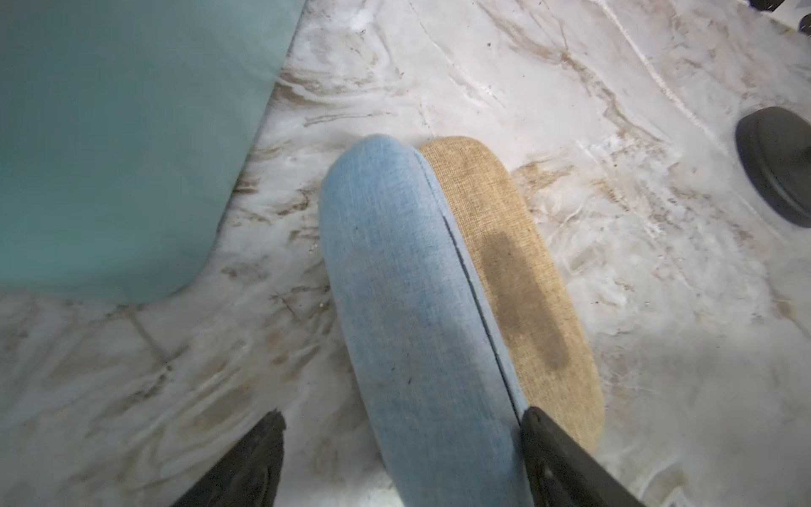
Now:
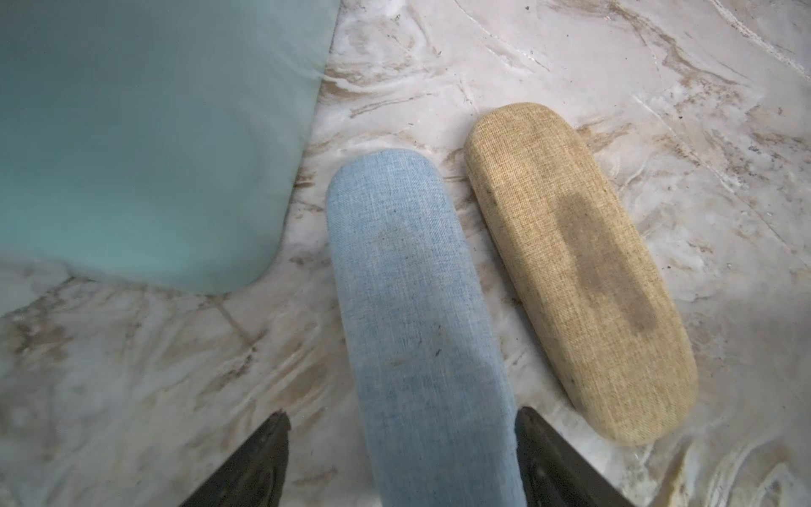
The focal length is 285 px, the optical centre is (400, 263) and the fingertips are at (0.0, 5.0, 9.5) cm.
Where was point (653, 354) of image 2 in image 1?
[564, 392]
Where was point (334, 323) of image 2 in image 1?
[266, 343]
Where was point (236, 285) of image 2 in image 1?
[154, 295]
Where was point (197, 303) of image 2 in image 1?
[103, 313]
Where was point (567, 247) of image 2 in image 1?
[489, 287]
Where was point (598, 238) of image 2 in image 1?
[519, 278]
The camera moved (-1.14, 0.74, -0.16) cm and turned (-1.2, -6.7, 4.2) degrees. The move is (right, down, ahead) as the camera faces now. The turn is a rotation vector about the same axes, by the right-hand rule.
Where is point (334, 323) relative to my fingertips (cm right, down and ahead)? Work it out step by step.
Same point in image 1: (266, 343)
Lens distortion: small
With the camera's turn undone = (266, 343) rotated by (1.2, 6.7, -4.2) degrees = (311, 341)
Disparity in x = 311 − 334 = -23 px
Pixels from centre = 311 − 400 = -89 px
Depth = (focal length × move right − pixels from centre × move ahead) ÷ disparity = (285 × (-1.14) − (-89) × (-0.16)) ÷ (-23) = (-324.9 − 14.24) ÷ (-23) = -339.14 ÷ (-23) = 14.7 cm
Right of the camera ≈ -3.4 cm
Down from the camera ≈ 2.9 cm
Offset = (right, down, depth) − fingertips = (-3.4, 2.9, 14.7) − (0.0, 5.0, 9.5) = (-3.4, -2.1, 5.2) cm
Is that point where the fingertips would close? no
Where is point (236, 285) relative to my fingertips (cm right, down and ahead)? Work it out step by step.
Same point in image 1: (154, 295)
Lens distortion: small
With the camera's turn undone = (154, 295) rotated by (1.2, 6.7, -4.2) degrees = (210, 302)
Disparity in x = 210 − 236 = -26 px
Pixels from centre = 210 − 400 = -190 px
Depth = (focal length × move right − pixels from centre × move ahead) ÷ disparity = (285 × (-1.14) − (-190) × (-0.16)) ÷ (-26) = (-324.9 − 30.4) ÷ (-26) = -355.3 ÷ (-26) = 13.7 cm
Right of the camera = (x − centre x) × depth ÷ focal length = (236 − 400) × 13.7 ÷ 285 = -7.9 cm
Down from the camera = (y − centre y) × depth ÷ focal length = (285 − 263) × 13.7 ÷ 285 = 1.1 cm
Offset = (right, down, depth) − fingertips = (-7.9, 1.1, 13.7) − (0.0, 5.0, 9.5) = (-7.9, -3.9, 4.2) cm
Is that point where the fingertips would close? no
